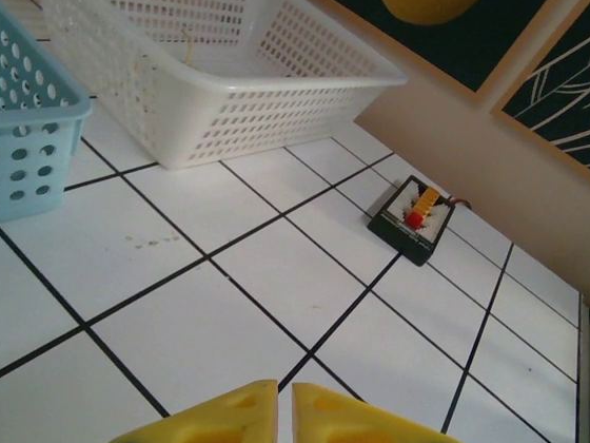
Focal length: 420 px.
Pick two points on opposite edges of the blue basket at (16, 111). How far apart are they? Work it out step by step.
Real size ~ 12.1 cm
Edges: (16, 20), (16, 217)
Apparent size = 217 - 20 = 197 px
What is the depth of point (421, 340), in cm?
33.7
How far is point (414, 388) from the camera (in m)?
0.297
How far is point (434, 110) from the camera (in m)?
0.610
